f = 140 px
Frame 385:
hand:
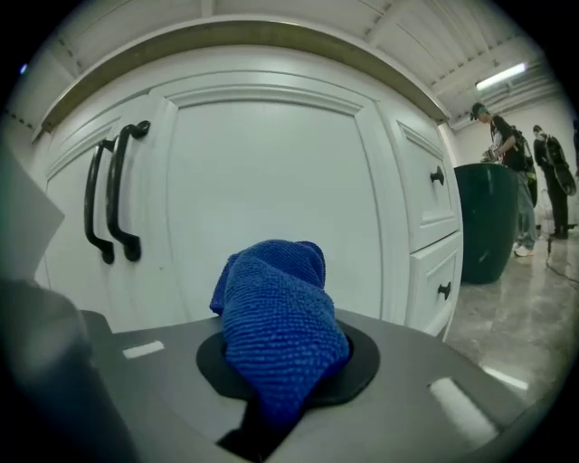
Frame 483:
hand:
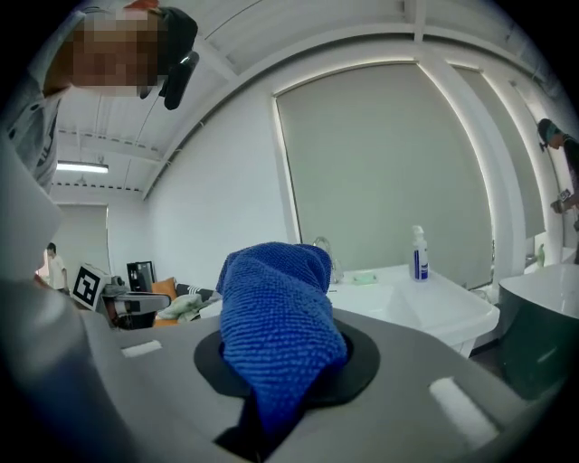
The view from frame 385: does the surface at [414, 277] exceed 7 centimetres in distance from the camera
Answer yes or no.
yes

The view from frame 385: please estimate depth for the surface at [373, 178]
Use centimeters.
Estimated at 13.7 centimetres.

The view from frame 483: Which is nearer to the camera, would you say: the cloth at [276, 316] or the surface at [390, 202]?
The cloth at [276, 316], I think.

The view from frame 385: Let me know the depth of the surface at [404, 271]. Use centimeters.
About 14.6 centimetres.

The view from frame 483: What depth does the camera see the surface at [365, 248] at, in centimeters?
83.6 centimetres or so.

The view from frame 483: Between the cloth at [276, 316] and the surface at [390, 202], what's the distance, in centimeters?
Around 98.6 centimetres.

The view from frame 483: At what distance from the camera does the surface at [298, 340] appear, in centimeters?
Roughly 4.1 centimetres.

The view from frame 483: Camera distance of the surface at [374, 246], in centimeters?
Maybe 80.8 centimetres.

